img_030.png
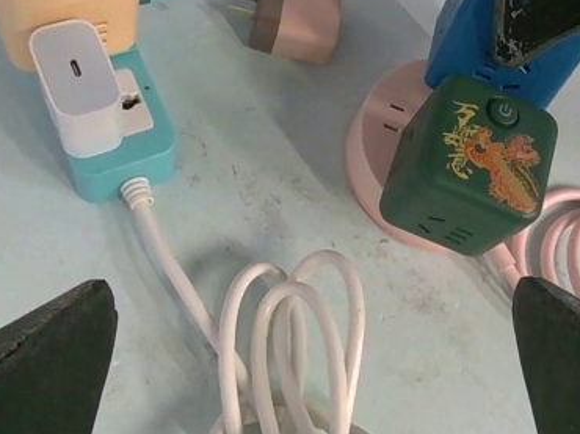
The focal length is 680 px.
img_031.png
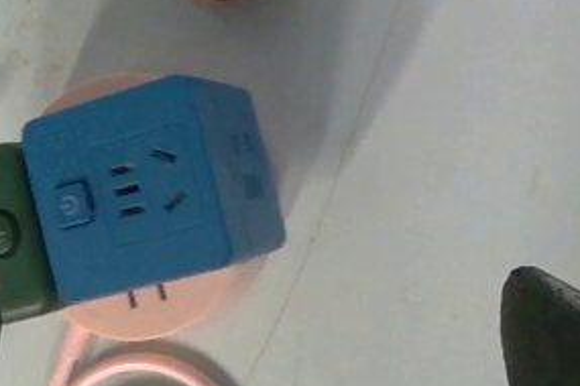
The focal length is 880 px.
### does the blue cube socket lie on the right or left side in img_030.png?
Right

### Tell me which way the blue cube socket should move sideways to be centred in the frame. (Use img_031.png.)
Right

